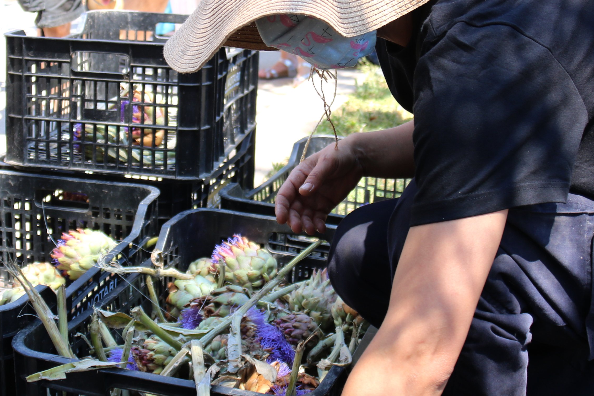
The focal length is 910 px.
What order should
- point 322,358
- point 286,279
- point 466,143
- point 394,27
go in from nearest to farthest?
point 466,143 → point 394,27 → point 322,358 → point 286,279

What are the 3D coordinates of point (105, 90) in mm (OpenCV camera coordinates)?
(-565, -317, 2655)

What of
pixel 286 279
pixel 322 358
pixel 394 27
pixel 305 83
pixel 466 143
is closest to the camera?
pixel 466 143

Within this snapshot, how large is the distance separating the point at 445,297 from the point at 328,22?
433mm

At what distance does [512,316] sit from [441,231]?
343 mm

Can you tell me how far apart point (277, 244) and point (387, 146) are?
1.71 feet

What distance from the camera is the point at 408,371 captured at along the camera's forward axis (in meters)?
1.28

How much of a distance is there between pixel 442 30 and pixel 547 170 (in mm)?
259

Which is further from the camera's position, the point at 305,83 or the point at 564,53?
the point at 305,83

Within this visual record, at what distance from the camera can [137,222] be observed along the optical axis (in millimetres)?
2322

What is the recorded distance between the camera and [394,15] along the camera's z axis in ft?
4.54

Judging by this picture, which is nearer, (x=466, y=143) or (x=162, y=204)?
(x=466, y=143)

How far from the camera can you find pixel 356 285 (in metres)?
1.88

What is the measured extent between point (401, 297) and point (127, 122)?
5.09ft

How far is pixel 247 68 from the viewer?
10.3ft

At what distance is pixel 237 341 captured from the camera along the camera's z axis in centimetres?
186

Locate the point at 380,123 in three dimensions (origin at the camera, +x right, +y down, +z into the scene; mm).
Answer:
(443, -399, 4883)

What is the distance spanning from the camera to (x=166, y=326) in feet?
6.71

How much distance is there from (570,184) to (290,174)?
0.80 metres

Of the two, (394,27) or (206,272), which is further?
(206,272)

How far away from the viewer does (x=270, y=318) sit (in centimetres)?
209

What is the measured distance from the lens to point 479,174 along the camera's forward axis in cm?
129

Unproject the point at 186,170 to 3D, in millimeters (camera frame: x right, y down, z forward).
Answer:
(-329, -82, 2690)
